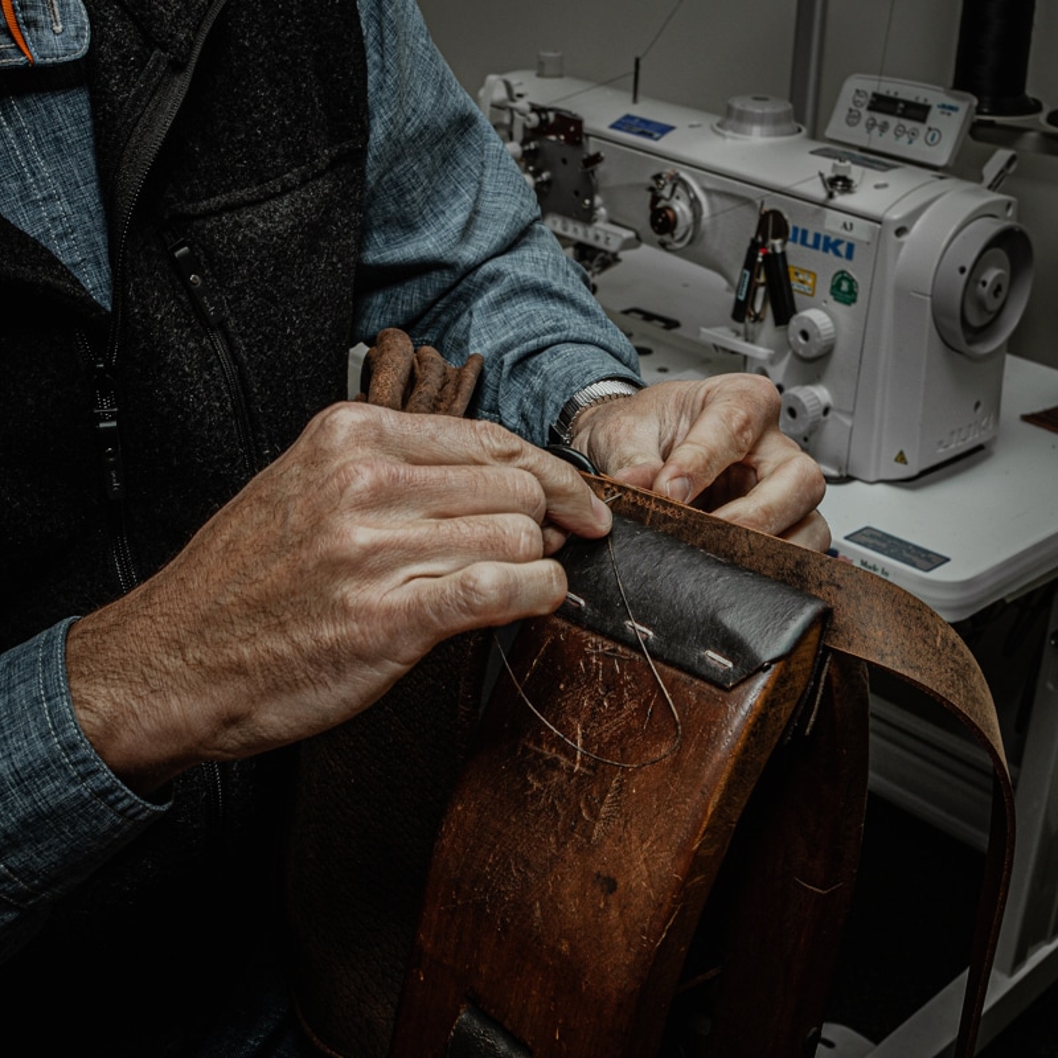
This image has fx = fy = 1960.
<question>Need the closer of the sewing machine at (x=792, y=251) and the waxed thread at (x=648, y=713) to the camera.</question>
<answer>the waxed thread</answer>
